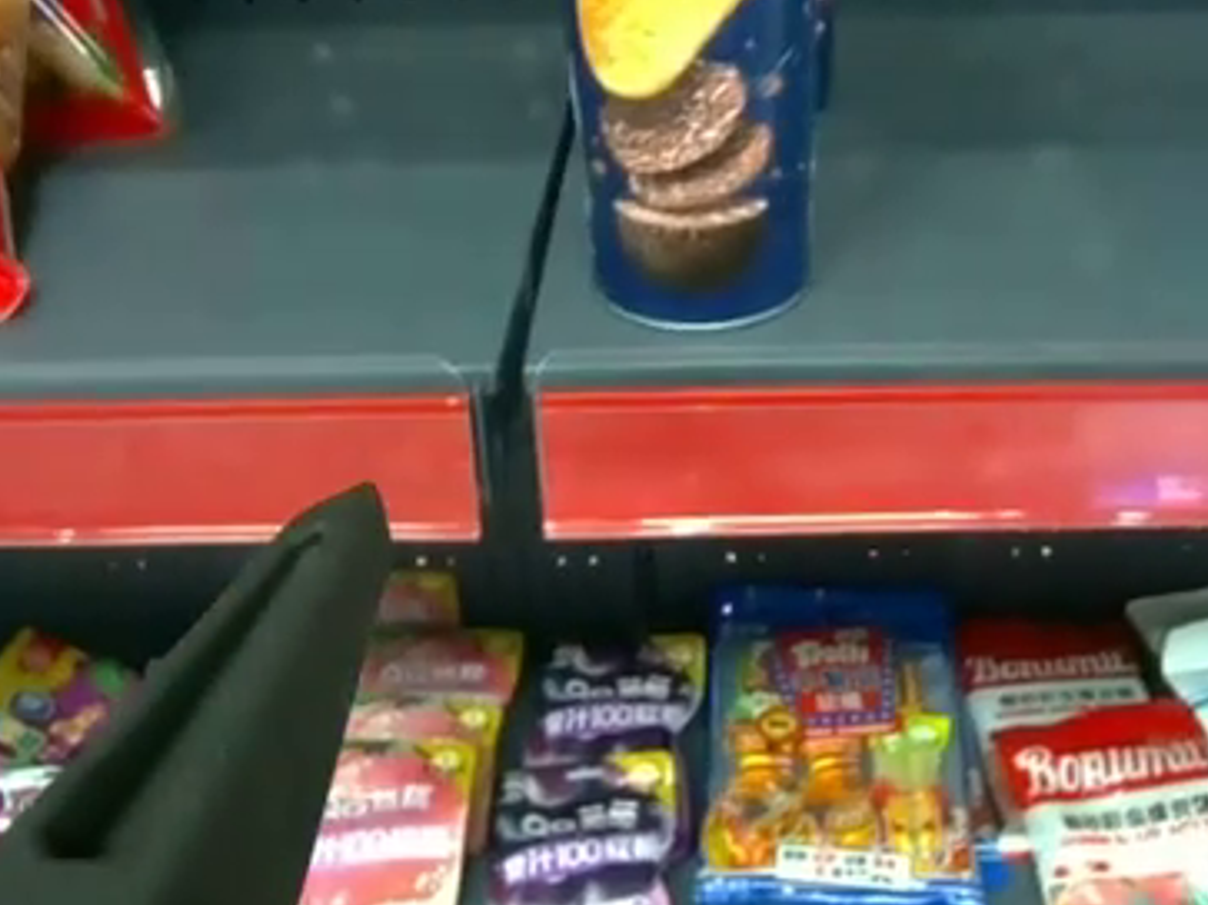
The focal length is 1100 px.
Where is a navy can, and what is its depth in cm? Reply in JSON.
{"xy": [693, 31], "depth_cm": 25.6}
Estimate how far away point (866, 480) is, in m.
0.296
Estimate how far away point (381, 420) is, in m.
0.293
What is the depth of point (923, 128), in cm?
41.3
